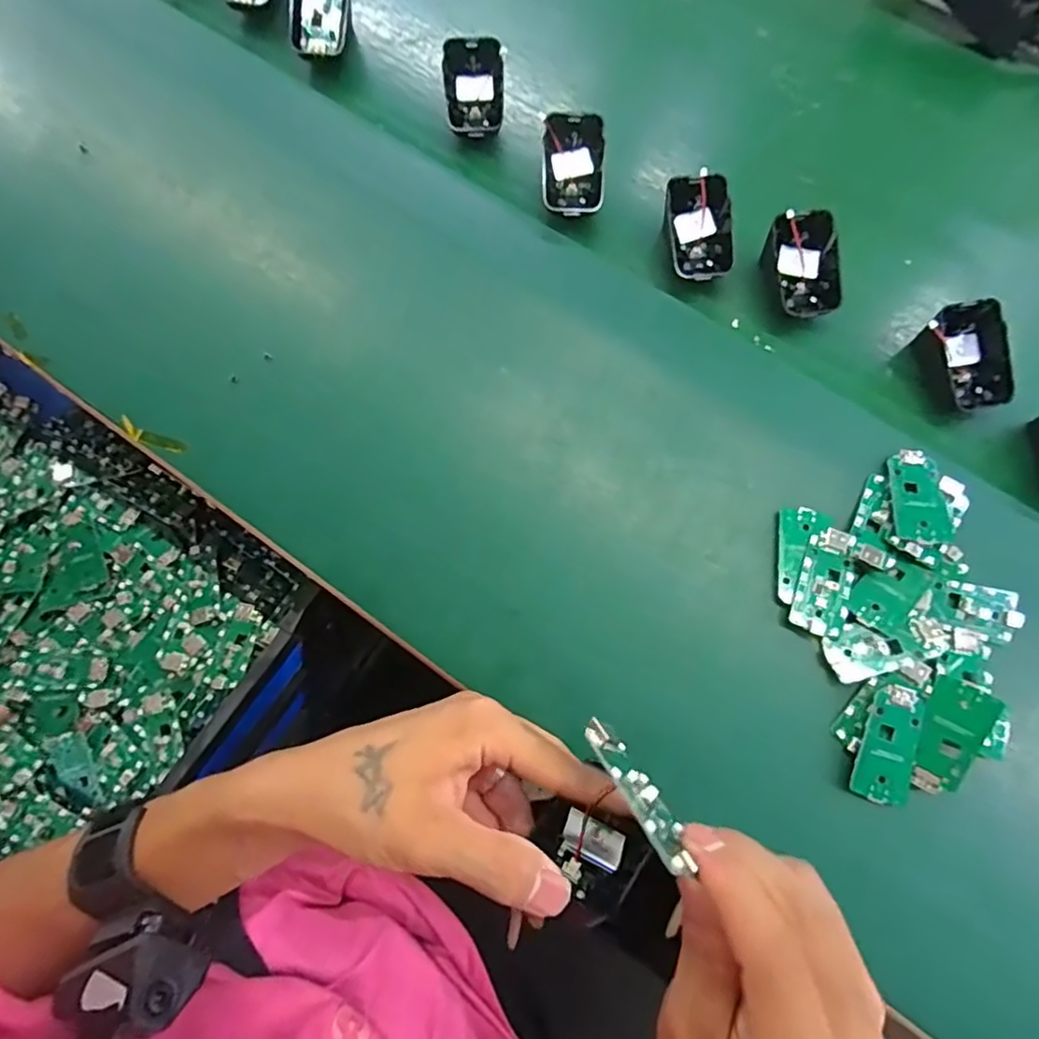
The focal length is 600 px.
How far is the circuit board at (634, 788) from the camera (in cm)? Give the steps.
Endpoints: (589, 719), (695, 877)
Physical size ≈ 7.3 cm
Apparent size = sqrt((695 - 589)^2 + (877 - 719)^2) = 190 px
Distance from the camera = focal length * physical size / apparent size = 600 * 7.3 / 190 = 23.1 cm
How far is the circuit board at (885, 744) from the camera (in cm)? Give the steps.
Endpoints: (905, 686), (874, 803)
Physical size ≈ 6.8 cm
Apparent size = sqrt((905 - 874)^2 + (803 - 686)^2) = 121 px
Distance from the camera = focal length * physical size / apparent size = 600 * 6.8 / 121 = 33.7 cm
